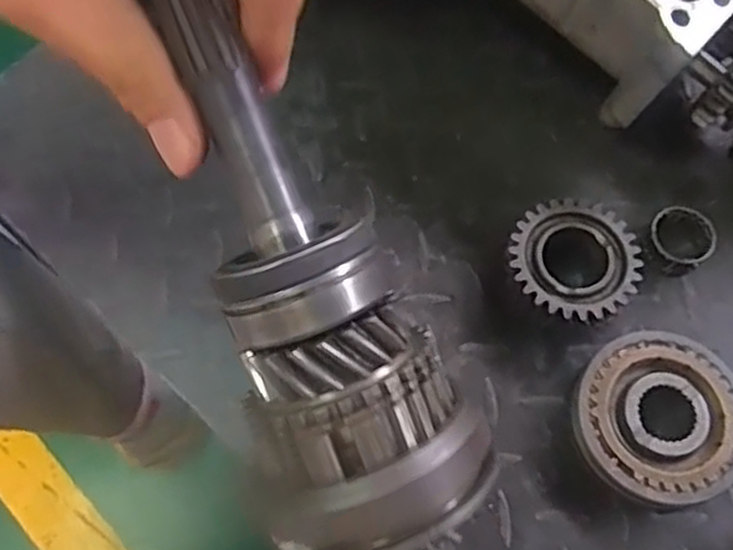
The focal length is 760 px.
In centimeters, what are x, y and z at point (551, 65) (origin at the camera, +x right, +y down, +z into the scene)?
(11.1, -12.6, 45.7)

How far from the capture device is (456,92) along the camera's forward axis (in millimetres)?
449

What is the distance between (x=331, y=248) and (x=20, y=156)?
0.987 feet

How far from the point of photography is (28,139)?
1.397 ft

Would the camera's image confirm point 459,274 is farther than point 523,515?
Yes

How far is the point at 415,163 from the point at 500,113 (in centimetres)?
6.1

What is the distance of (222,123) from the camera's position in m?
0.192

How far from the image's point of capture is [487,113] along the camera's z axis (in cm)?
44.4

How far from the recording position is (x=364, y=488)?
188 mm

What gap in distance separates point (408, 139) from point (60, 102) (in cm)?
20.1

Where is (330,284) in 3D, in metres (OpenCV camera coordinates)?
(-0.009, 0.002, 0.188)

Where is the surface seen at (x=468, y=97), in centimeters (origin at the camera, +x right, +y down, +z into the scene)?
(6.0, -10.5, 44.8)

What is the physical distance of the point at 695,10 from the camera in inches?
13.62

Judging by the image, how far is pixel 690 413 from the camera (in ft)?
1.155

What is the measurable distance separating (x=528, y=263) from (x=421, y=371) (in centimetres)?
18.8

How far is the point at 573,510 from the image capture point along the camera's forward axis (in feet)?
1.173

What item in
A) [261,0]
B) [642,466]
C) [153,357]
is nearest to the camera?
[261,0]

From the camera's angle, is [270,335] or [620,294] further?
[620,294]

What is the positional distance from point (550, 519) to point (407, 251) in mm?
152

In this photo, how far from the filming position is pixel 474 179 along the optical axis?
427 mm

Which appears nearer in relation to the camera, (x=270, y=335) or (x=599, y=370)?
(x=270, y=335)

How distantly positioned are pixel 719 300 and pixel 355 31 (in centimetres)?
26.2

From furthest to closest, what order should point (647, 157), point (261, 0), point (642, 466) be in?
1. point (647, 157)
2. point (642, 466)
3. point (261, 0)
